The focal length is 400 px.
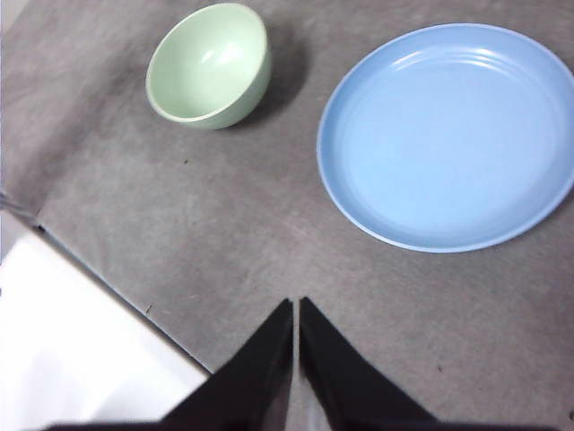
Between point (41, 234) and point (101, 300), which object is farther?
point (41, 234)

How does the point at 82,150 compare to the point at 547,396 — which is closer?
the point at 547,396

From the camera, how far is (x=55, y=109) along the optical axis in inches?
22.01

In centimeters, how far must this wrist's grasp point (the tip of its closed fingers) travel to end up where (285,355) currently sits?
2.8

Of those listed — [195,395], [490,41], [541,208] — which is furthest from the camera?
[490,41]

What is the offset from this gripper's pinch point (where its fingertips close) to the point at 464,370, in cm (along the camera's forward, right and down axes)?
(16.3, 11.9, 8.0)

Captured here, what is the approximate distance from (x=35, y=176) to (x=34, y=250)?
10.6 cm

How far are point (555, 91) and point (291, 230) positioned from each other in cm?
24.3

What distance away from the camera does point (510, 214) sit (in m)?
0.304

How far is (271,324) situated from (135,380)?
333 mm

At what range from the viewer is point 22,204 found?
0.520 m

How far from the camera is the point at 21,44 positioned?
64.9cm

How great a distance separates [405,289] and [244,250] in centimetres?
15.1

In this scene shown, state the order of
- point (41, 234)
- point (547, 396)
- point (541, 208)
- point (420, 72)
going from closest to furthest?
point (547, 396)
point (541, 208)
point (420, 72)
point (41, 234)

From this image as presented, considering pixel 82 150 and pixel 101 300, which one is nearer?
pixel 101 300

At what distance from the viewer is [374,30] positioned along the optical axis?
1.340ft

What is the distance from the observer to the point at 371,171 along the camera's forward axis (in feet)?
1.177

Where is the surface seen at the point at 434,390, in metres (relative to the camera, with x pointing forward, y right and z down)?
(0.289, 0.100, 0.125)

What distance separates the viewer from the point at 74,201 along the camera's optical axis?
1.594ft

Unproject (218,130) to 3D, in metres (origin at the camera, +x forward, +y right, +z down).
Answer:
(0.442, -0.083, -0.091)

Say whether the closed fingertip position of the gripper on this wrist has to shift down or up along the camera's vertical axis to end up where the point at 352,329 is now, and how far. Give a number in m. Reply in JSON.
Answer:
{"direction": "down", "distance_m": 0.063}

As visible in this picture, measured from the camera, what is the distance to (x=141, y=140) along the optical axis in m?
0.480

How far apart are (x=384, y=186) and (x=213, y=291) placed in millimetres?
184

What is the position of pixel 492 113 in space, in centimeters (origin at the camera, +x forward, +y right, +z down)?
(33.7, 16.4, -8.3)

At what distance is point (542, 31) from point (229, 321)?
37.0 cm

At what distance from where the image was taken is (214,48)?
46.3 cm

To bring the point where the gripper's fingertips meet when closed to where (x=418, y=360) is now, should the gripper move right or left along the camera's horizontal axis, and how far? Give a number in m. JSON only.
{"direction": "right", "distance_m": 0.090}
